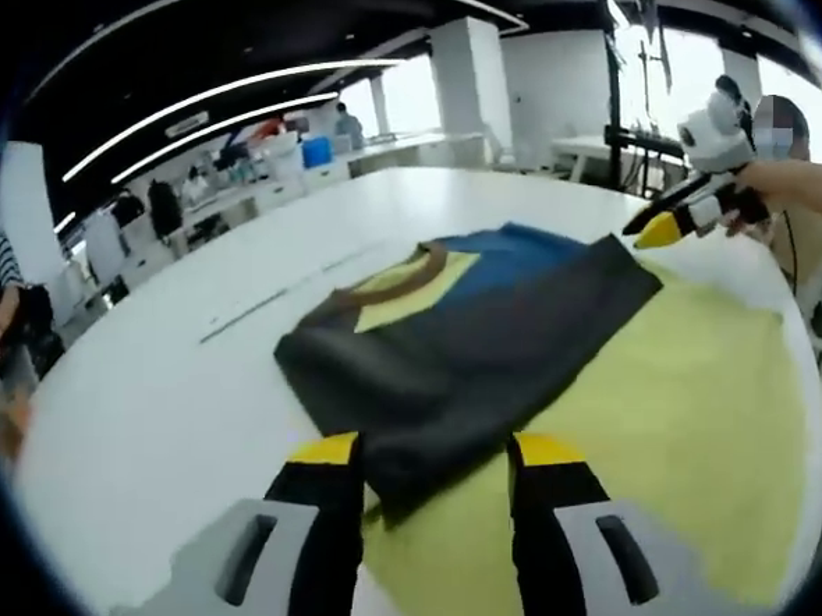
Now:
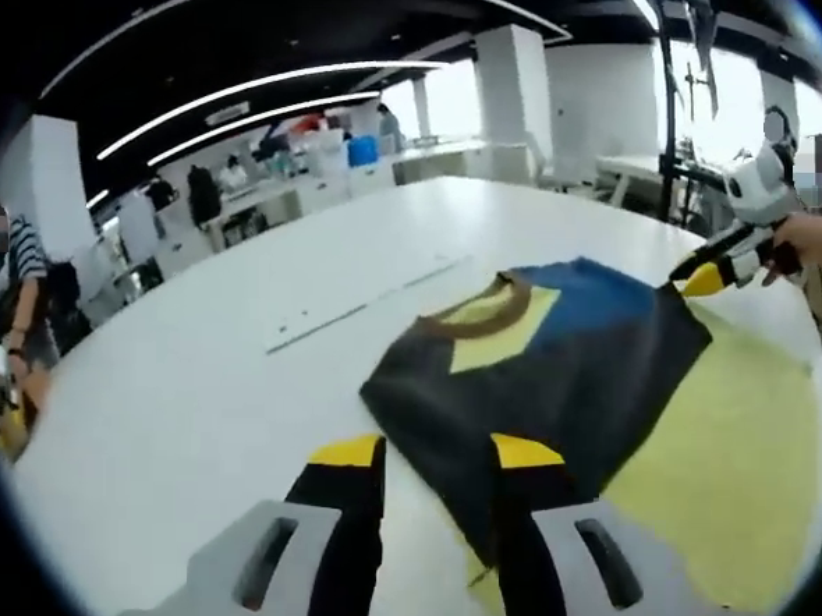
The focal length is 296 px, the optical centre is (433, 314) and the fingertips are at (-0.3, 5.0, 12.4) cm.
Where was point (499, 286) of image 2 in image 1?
[418, 255]
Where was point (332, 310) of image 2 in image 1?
[258, 296]
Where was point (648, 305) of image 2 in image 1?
[576, 261]
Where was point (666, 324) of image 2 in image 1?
[604, 275]
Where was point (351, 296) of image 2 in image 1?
[278, 282]
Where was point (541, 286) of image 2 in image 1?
[459, 251]
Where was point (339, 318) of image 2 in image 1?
[261, 304]
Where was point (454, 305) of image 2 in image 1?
[370, 276]
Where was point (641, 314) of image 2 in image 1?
[568, 268]
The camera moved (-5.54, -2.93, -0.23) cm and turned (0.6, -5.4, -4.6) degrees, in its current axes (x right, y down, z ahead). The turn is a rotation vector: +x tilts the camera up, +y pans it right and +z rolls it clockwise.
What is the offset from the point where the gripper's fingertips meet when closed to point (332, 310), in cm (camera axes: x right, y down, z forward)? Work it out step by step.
In image 1: (258, 296)
Lens distortion: too large to triangulate
Estimated depth ≈ 33.2 cm
Right of the camera ≈ -11.8 cm
Down from the camera ≈ -0.5 cm
From the fingertips = (right, down, depth) - fingertips = (-11.8, -0.5, 33.2) - (-0.3, 5.0, 12.4) = (-11.5, -5.5, 20.8) cm
Between the fingers? no
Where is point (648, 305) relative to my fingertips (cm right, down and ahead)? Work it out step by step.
In image 1: (576, 261)
Lens distortion: too large to triangulate
Estimated depth ≈ 24.7 cm
Right of the camera ≈ 22.2 cm
Down from the camera ≈ -0.9 cm
From the fingertips = (right, down, depth) - fingertips = (22.2, -0.9, 24.7) - (-0.3, 5.0, 12.4) = (22.5, -5.9, 12.3) cm
Between the fingers? no
